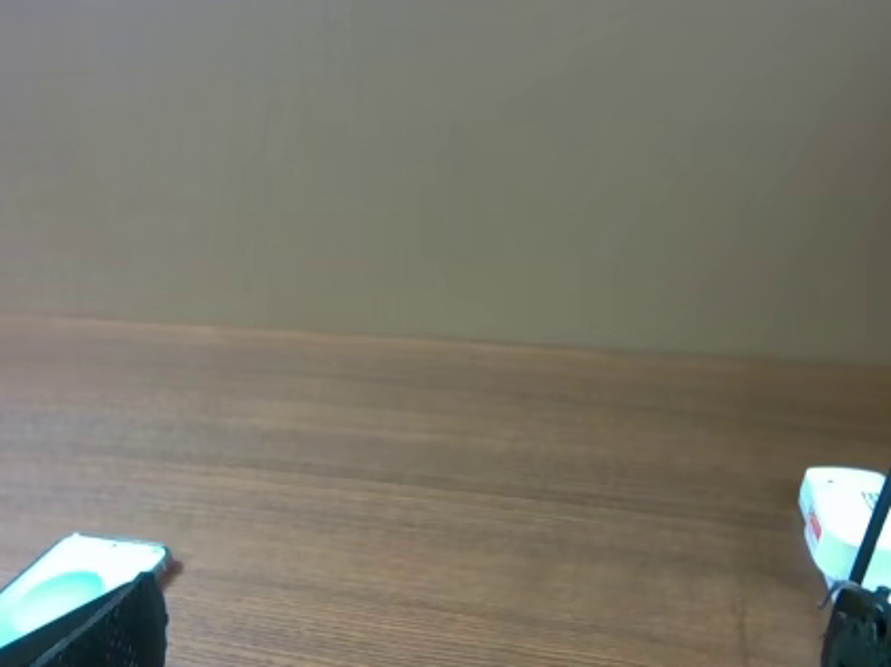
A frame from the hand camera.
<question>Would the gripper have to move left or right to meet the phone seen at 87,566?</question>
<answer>Left.</answer>
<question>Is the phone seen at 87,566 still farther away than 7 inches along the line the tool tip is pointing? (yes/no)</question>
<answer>Yes.</answer>
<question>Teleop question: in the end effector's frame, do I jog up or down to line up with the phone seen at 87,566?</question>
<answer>Down.</answer>
